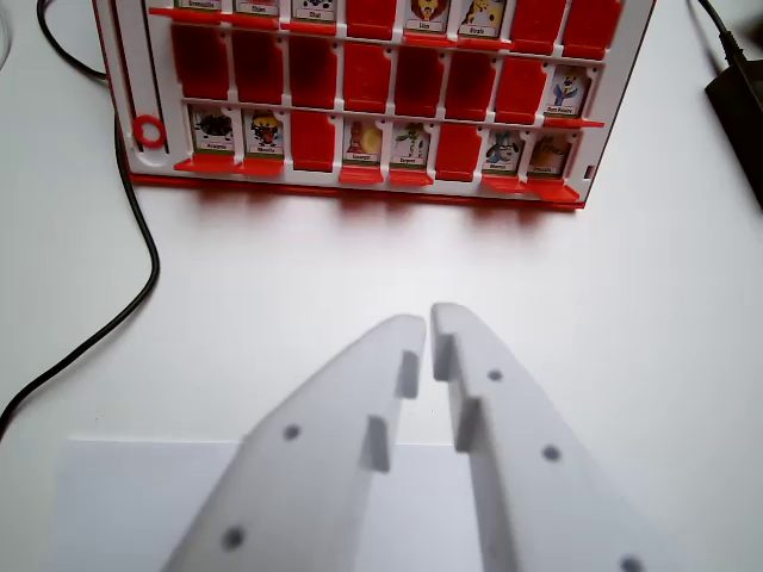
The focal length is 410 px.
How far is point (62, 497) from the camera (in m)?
0.220
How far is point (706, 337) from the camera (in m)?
0.287
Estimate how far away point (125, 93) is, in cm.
24.2
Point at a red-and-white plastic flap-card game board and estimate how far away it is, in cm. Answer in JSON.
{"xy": [438, 100], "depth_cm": 25.3}
